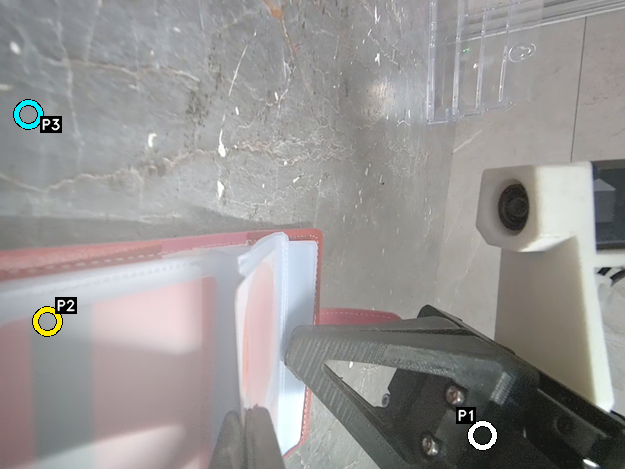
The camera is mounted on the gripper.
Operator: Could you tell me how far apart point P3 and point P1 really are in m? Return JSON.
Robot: {"estimate_m": 0.172}
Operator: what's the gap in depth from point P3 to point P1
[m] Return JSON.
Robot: {"estimate_m": 0.084}
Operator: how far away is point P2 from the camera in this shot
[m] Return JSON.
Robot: {"estimate_m": 0.056}
